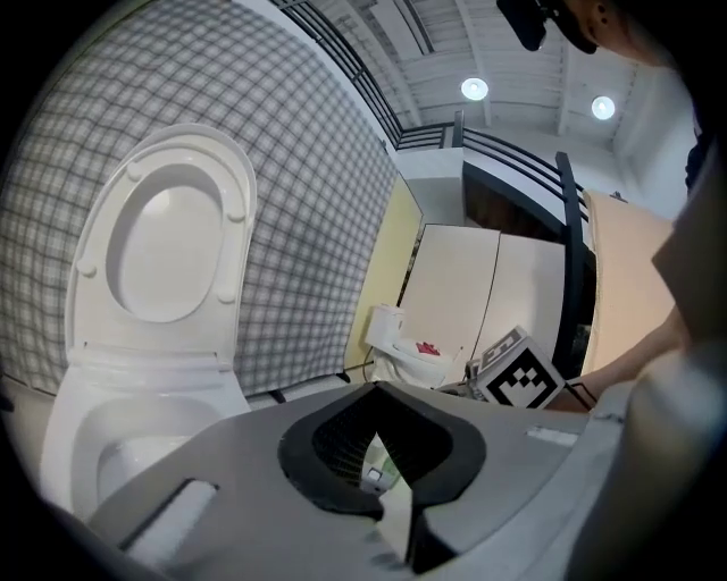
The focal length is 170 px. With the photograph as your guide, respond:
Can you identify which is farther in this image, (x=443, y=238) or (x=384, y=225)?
(x=443, y=238)

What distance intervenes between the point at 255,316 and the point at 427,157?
280.1 centimetres

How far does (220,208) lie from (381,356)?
129.6 centimetres

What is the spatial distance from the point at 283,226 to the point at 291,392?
89.7 centimetres

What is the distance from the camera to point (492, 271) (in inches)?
57.37

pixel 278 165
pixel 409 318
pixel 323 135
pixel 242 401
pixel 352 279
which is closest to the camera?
pixel 242 401

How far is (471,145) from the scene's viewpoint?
1811mm

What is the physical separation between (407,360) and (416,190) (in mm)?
2257

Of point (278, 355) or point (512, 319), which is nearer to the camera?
point (278, 355)

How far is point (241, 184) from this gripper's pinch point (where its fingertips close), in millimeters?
470

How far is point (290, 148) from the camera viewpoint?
54.9 cm

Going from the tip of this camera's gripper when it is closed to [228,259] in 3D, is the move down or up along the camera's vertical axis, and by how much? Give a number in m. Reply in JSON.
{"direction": "up", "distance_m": 0.126}

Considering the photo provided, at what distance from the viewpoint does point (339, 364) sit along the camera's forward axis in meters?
1.199

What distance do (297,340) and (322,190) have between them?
784 millimetres

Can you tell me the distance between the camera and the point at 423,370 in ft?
3.483

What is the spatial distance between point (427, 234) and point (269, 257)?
173.9 cm

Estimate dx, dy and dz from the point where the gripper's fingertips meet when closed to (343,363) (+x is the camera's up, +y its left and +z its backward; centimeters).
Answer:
(-48.6, 17.7, -111.7)

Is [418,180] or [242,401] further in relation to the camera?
[418,180]

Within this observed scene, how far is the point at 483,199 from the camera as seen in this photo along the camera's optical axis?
2.035m

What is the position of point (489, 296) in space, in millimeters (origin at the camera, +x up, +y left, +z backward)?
(-44, -1169, -1432)

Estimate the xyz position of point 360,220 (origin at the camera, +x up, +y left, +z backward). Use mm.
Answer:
(454, 35, -1040)

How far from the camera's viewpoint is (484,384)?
0.445 feet

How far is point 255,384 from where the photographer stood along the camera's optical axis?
0.693m

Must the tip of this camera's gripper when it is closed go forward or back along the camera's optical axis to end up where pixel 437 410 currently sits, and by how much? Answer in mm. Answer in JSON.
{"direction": "back", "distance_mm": 46}

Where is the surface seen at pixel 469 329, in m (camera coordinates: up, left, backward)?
(-0.354, -0.974, -1.455)

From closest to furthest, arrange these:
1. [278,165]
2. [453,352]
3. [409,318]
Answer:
[278,165] < [453,352] < [409,318]

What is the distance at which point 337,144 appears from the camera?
28.63 inches
